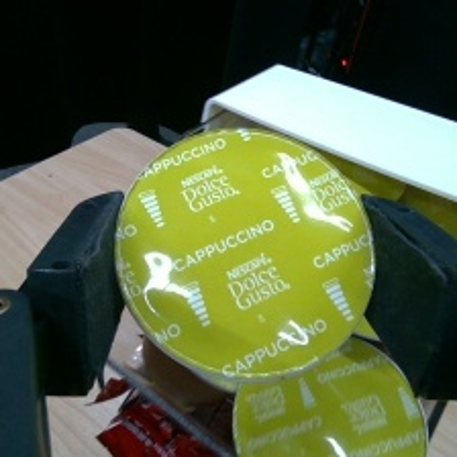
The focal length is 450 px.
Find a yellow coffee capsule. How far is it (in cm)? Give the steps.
Pixel: (243, 256)
Edges: (117, 256), (372, 256)
Size in pixels = 372 − 117 = 255 px
Actual size ≈ 4.8 cm
Distance = focal length × actual size ÷ size in pixels = 450 × 4.8 ÷ 255 = 8.5 cm
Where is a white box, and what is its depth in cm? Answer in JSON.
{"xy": [447, 158], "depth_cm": 17.7}
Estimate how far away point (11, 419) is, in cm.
4.7
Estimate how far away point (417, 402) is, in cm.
12.3
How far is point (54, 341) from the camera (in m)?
0.07
